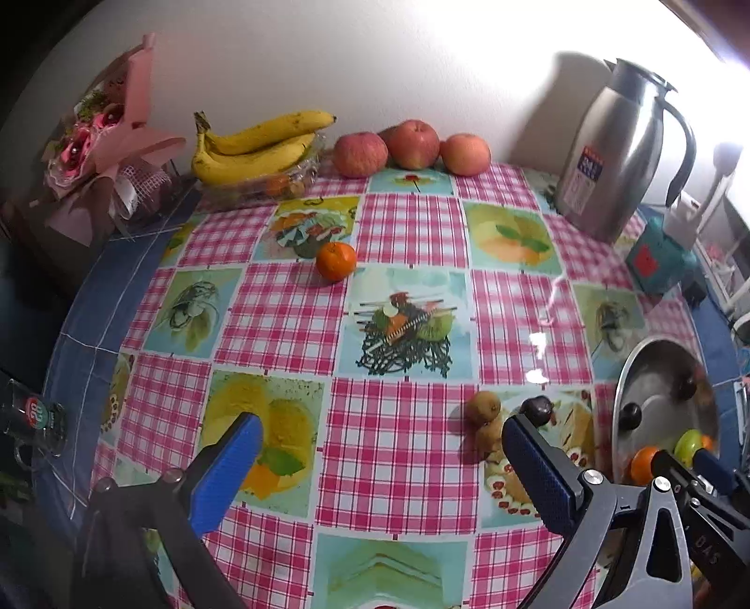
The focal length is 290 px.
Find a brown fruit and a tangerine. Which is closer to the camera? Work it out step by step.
Brown fruit: at (483, 406), depth ≈ 19.8 cm
Tangerine: at (337, 258), depth ≈ 26.2 cm
Depths: 19.8 < 26.2
Answer: brown fruit
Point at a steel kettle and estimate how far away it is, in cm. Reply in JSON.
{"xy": [605, 176], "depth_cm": 23.7}
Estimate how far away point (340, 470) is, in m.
0.201
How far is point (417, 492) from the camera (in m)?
0.191
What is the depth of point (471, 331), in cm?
25.2
